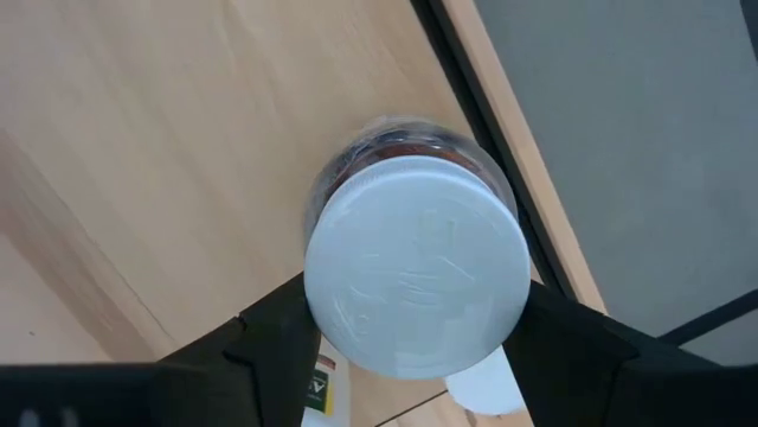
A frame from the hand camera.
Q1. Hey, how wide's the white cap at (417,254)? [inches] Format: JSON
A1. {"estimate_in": 2.0}

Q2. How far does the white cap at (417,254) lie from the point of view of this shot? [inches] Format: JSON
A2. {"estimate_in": 3.2}

